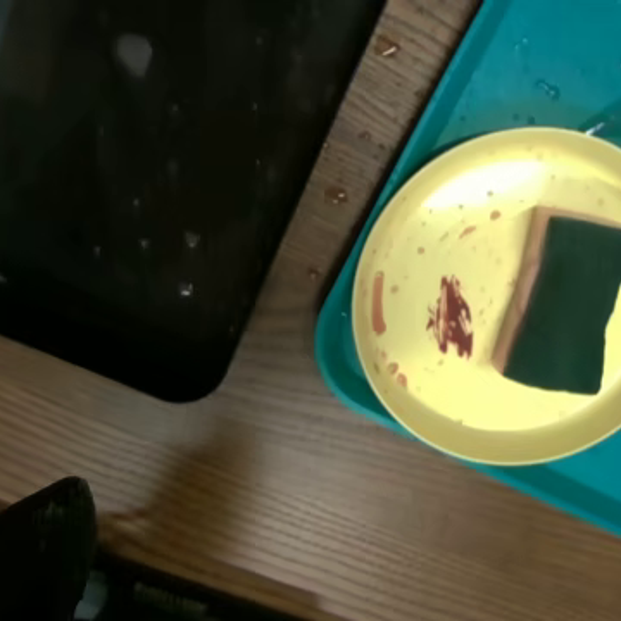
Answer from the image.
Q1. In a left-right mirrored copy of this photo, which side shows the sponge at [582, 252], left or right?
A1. Left

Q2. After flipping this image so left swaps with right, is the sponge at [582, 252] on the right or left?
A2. Left

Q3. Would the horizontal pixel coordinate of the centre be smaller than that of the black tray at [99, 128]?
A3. No

